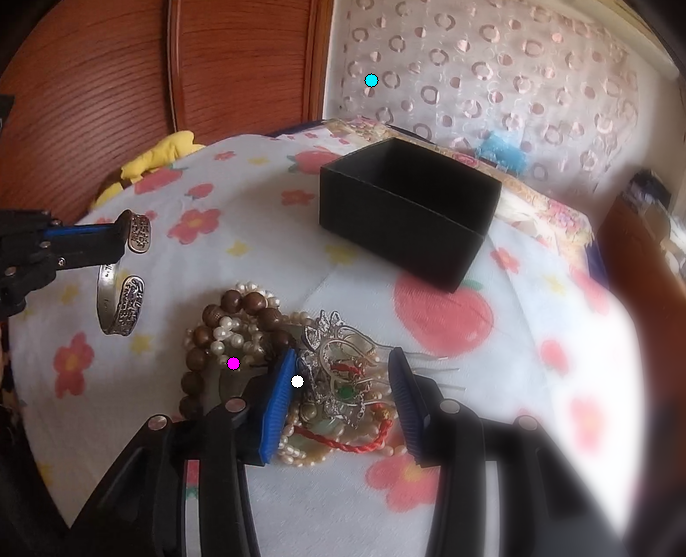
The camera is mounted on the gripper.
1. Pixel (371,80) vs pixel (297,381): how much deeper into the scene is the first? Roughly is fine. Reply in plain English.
Looks like 1560mm.
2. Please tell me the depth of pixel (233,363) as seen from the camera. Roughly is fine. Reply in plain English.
Depth: 125mm.
